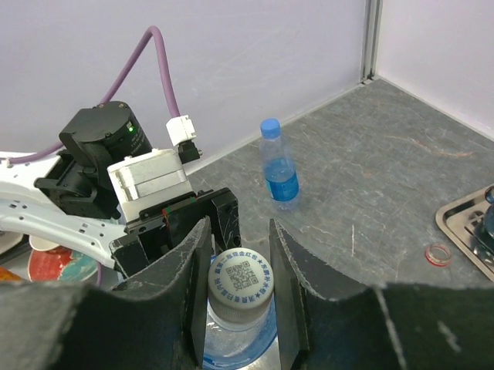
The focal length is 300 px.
Does `assert z(the blue cap seen at [270, 126]) >= z(the white cap seen at [241, 281])` pass, with z the distance along the camera's optical axis?

yes

Under the rule 'ignore the white cap seen at [241, 281] unless it is the farther of it and the blue cap seen at [270, 126] from the lens', is the white cap seen at [241, 281] ignored?

yes

